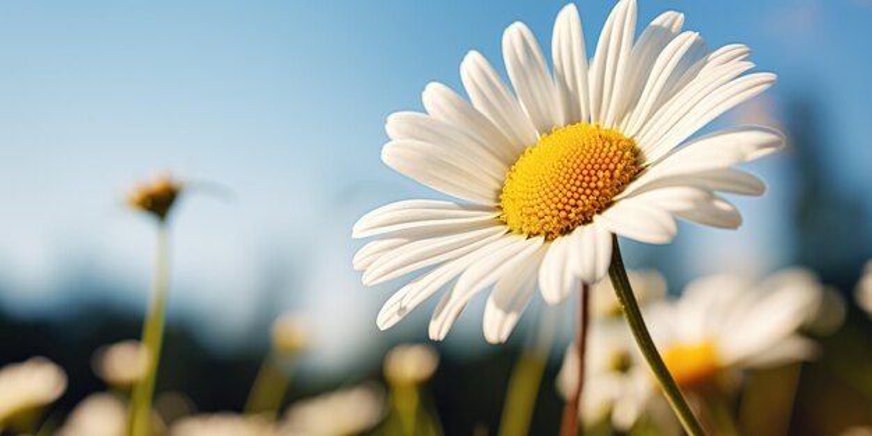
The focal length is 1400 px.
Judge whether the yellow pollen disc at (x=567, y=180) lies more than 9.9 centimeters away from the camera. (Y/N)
Y.
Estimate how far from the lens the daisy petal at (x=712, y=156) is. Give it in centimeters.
Around 12.9 centimeters.
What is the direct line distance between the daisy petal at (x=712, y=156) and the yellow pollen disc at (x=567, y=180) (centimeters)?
Around 2.2 centimeters.
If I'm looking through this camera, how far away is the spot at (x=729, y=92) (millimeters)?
Around 141 millimeters.
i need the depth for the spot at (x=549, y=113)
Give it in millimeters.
Around 163 millimeters.
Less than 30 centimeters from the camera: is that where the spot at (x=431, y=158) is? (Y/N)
Y.
